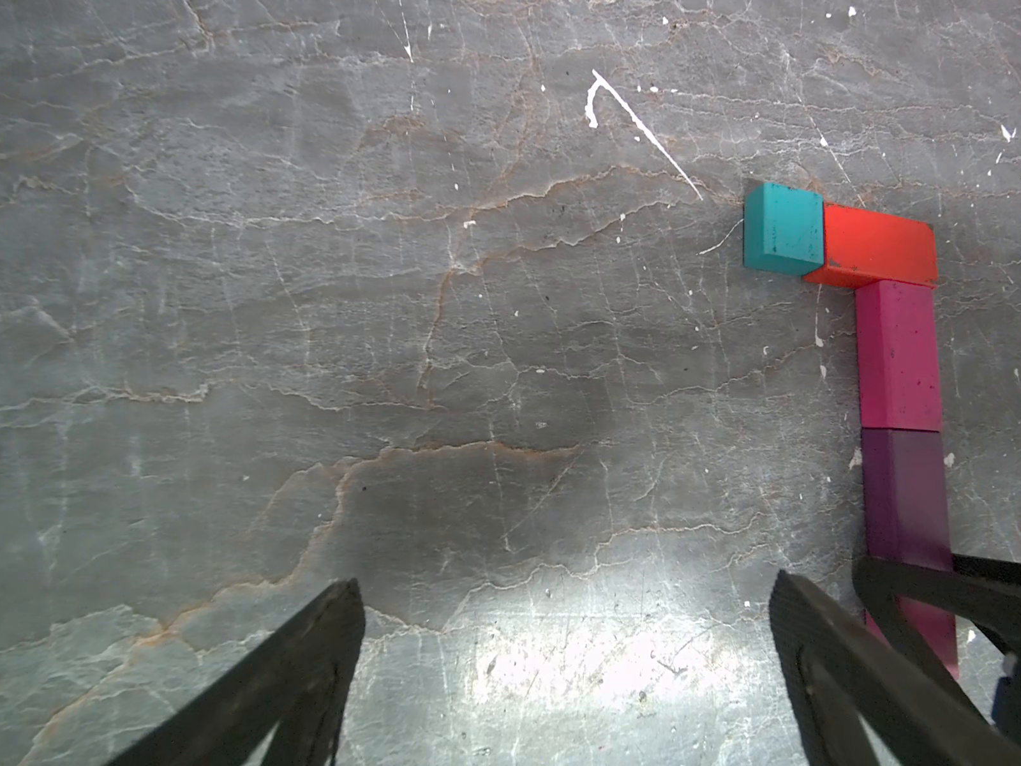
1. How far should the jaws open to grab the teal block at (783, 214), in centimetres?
About 3.3 centimetres.
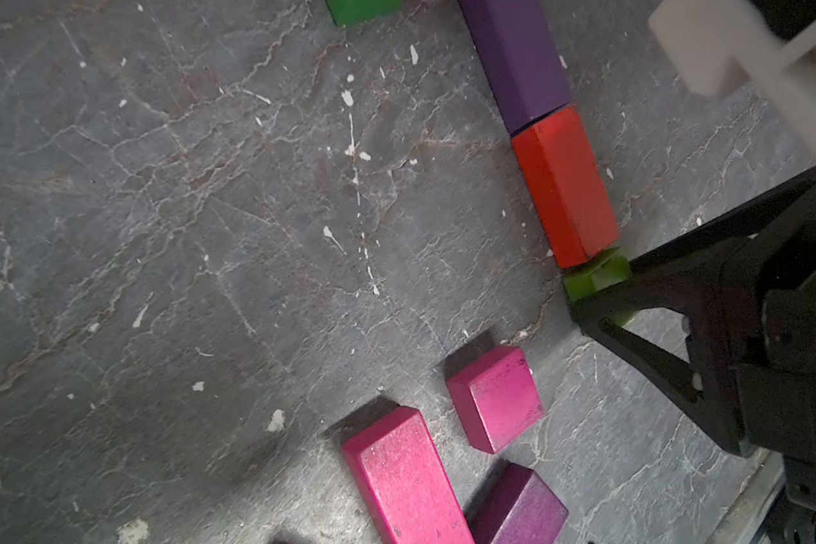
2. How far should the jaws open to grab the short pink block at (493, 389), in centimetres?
About 3.4 centimetres.
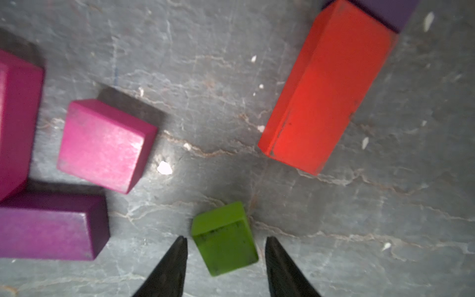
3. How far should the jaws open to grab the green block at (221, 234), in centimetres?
About 2.9 centimetres.
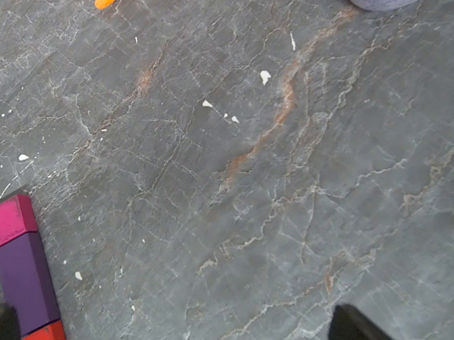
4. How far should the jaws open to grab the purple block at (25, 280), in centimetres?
About 3.4 centimetres.
